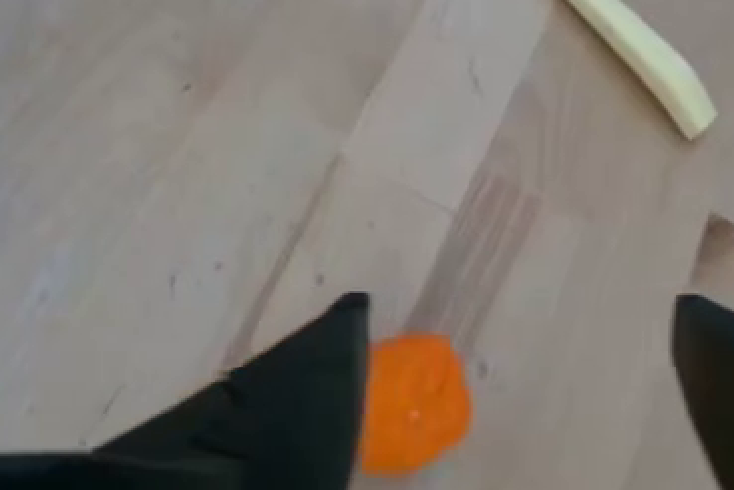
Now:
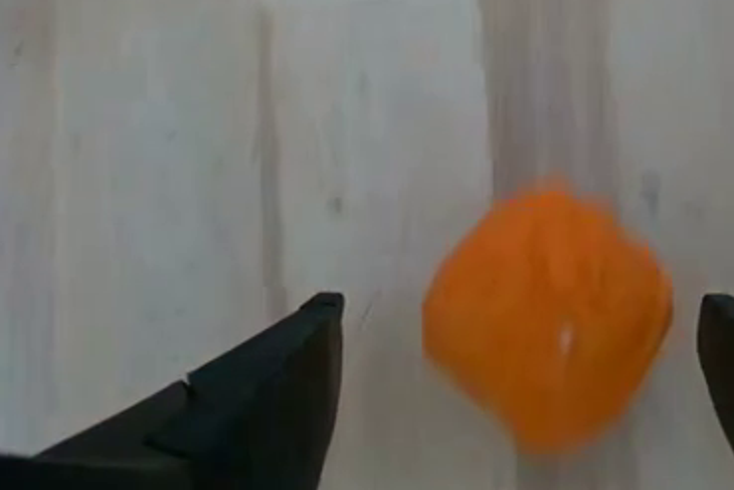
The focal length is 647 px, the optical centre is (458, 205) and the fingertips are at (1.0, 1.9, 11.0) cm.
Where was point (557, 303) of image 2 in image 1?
[421, 398]
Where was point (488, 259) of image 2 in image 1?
[396, 359]
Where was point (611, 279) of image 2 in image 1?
[450, 400]
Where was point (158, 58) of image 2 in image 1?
[267, 142]
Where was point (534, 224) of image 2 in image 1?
[426, 355]
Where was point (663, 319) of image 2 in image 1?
[463, 432]
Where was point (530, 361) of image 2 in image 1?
[389, 420]
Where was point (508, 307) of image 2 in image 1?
[397, 388]
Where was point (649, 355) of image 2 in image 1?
[449, 444]
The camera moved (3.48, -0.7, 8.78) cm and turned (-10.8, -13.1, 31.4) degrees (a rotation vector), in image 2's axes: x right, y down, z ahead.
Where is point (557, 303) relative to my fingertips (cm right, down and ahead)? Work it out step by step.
Match in image 1: (421, 398)
Lens distortion: small
Corrected for the turn = (421, 398) rotated by (10.8, 13.1, -31.4) degrees = (635, 231)
Parallax in x = 635 - 557 = 78 px
Pixels from centre = 635 - 458 = 177 px
Depth = (focal length · move right - pixels from centre · move ahead) / parallax = (647 · 3.48 - 177 · 8.78) / 78 = (2251.56 - 1554.06) / 78 = 697.5 / 78 = 8.9 cm
Right of the camera = (x - centre x) · depth / focal length = (557 - 458) · 8.9 / 647 = 1.4 cm
Down from the camera = (y - centre y) · depth / focal length = (303 - 205) · 8.9 / 647 = 1.3 cm
From the fingertips = (right, down, depth) - fingertips = (1.4, 1.3, 8.9) - (1.0, 1.9, 11.0) = (0.4, -0.6, -2.1) cm
Between the fingers? maybe
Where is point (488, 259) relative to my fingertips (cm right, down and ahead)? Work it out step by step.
Match in image 1: (396, 359)
Lens distortion: small
Corrected for the turn = (396, 359) rotated by (10.8, 13.1, -31.4) degrees = (594, 211)
Parallax in x = 594 - 488 = 106 px
Pixels from centre = 594 - 458 = 136 px
Depth = (focal length · move right - pixels from centre · move ahead) / parallax = (647 · 3.48 - 136 · 8.78) / 106 = (2251.56 - 1194.08) / 106 = 1057.48 / 106 = 10.0 cm
Right of the camera = (x - centre x) · depth / focal length = (488 - 458) · 10.0 / 647 = 0.5 cm
Down from the camera = (y - centre y) · depth / focal length = (259 - 205) · 10.0 / 647 = 0.8 cm
From the fingertips = (right, down, depth) - fingertips = (0.5, 0.8, 10.0) - (1.0, 1.9, 11.0) = (-0.5, -1.1, -1.0) cm
Between the fingers? maybe
